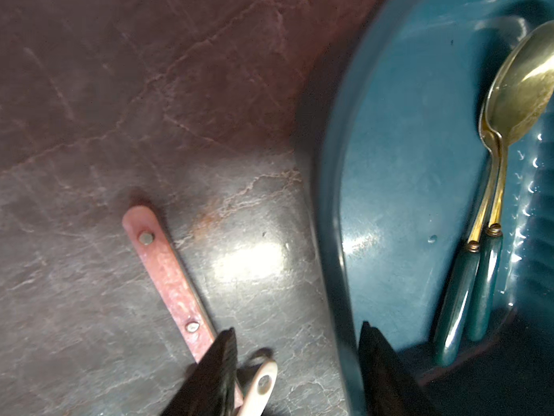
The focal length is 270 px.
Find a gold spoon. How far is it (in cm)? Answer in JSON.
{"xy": [523, 86], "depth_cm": 12.7}
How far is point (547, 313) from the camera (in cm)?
17.8
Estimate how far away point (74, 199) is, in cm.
10.1
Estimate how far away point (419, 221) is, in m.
0.152
